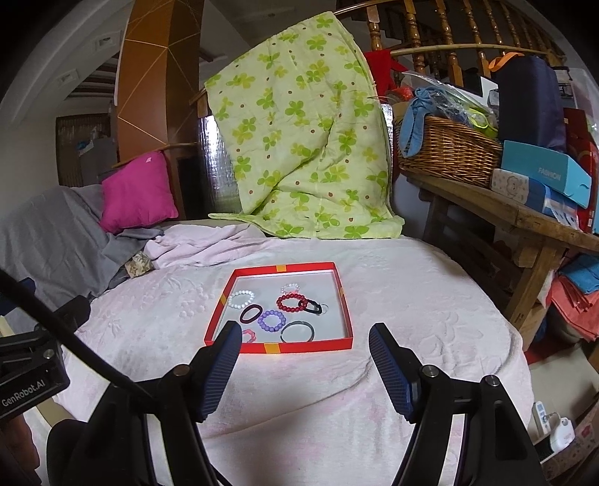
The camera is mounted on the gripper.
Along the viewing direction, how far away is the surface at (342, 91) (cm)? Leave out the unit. 82.0
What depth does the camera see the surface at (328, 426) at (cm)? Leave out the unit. 25.5
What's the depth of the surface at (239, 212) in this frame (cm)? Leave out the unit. 118.4
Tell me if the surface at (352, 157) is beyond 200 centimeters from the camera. no
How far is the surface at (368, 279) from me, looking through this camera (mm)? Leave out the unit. 574
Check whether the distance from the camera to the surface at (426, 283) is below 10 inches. no
